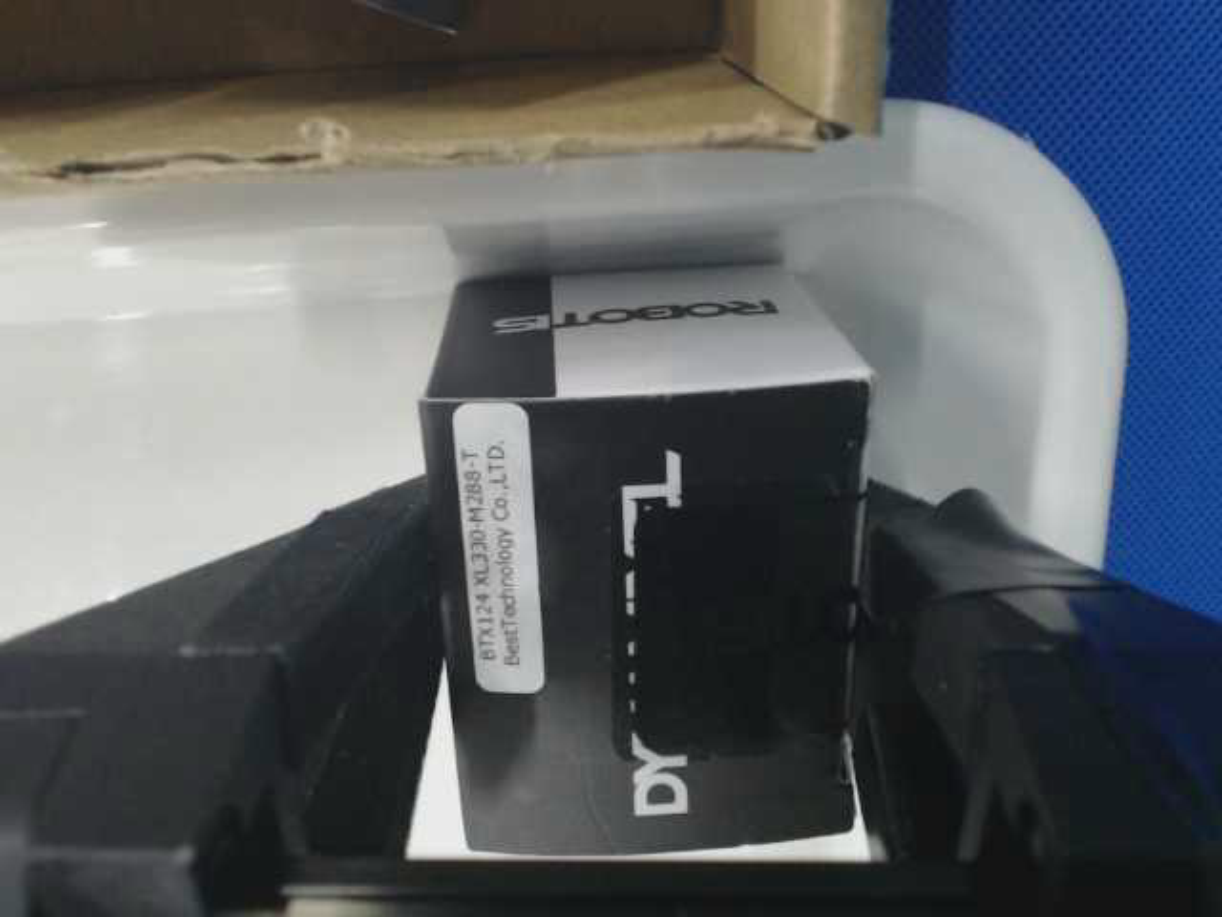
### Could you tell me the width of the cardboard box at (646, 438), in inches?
About 1.7 inches.

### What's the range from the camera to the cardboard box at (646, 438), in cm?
About 11.5 centimetres.

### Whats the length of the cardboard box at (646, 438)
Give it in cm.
About 6.7 centimetres.

